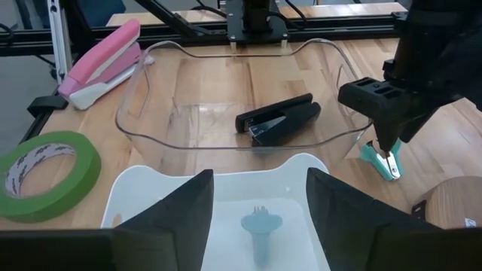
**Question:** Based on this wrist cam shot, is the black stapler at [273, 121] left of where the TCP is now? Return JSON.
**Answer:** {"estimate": false}

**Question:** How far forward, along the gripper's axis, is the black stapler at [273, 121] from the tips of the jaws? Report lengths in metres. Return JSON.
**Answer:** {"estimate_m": 0.225}

